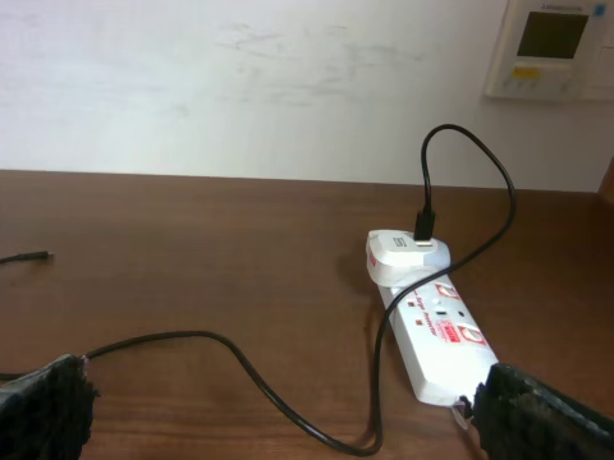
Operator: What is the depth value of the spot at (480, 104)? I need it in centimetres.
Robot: 59.3
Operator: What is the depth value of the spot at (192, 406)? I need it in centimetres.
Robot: 27.6
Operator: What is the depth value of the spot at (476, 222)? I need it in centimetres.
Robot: 55.5
